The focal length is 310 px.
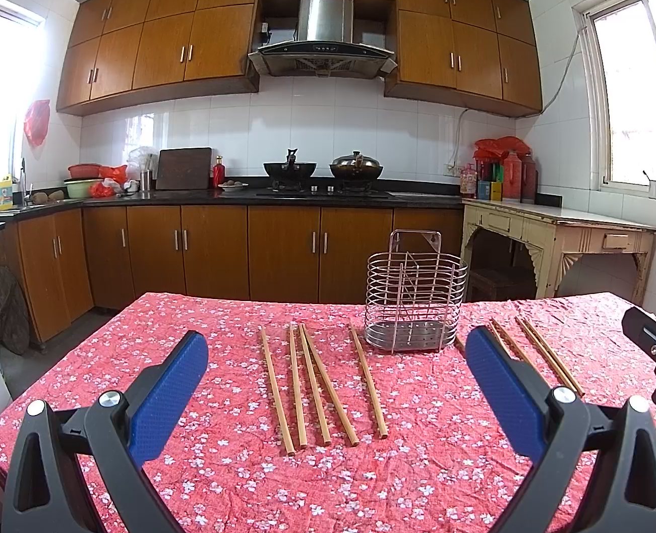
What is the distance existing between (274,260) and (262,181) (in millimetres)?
698

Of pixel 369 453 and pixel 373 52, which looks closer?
pixel 369 453

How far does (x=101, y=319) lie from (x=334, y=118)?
80.30 inches

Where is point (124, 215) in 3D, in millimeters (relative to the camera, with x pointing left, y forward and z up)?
(1179, 1510, 270)

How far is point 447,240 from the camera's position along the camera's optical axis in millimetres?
1638

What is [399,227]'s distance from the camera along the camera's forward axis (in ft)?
5.269

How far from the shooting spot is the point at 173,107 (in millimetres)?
1876

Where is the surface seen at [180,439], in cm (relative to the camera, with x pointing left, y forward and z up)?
(14.7, 25.1, -17.5)

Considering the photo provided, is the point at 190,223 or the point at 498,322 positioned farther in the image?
the point at 190,223

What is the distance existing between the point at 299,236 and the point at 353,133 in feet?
2.981

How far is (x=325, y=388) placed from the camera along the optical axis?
1.181ft

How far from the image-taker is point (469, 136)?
79.39 inches

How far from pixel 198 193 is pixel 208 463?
1.729 meters

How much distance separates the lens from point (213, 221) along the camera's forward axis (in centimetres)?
154.8

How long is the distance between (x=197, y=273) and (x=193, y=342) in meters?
1.664

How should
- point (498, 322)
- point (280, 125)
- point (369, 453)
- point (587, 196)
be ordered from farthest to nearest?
1. point (280, 125)
2. point (587, 196)
3. point (498, 322)
4. point (369, 453)

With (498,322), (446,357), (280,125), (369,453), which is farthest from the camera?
(280,125)

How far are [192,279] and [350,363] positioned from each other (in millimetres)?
1453

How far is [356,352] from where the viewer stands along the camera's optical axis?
44.4 centimetres

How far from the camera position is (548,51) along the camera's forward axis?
1365 mm

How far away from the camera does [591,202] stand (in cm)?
131.2

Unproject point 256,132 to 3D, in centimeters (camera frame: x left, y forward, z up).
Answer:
(49.8, 195.9, 90.7)

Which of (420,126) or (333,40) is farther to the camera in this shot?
(420,126)
